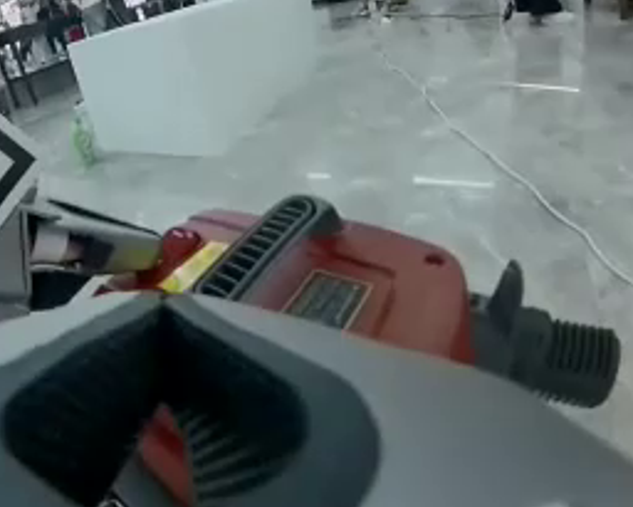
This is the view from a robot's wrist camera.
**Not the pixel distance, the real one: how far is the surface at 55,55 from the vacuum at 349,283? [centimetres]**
450.5 cm

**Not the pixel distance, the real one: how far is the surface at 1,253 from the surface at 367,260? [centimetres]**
21.5 cm

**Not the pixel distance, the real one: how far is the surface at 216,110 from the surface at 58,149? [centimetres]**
113.1 cm

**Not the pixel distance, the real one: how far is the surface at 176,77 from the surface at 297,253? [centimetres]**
124.0 cm

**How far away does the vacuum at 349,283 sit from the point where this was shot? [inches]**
9.6 in

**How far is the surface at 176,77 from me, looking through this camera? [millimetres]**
1193 mm

